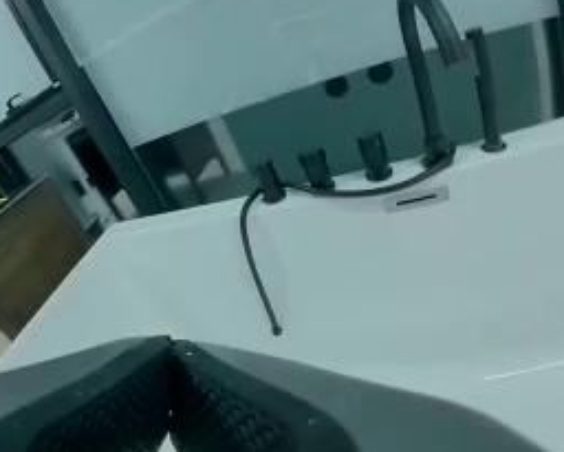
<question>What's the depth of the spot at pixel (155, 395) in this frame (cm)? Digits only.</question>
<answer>9.5</answer>
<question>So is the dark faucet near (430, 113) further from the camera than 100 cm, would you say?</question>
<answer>no</answer>
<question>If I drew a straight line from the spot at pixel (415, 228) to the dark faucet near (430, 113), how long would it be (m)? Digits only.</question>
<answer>0.179</answer>
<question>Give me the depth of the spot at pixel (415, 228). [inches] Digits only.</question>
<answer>21.8</answer>
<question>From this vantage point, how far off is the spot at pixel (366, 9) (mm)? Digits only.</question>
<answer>771</answer>
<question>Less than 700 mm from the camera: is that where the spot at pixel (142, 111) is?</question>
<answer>no</answer>
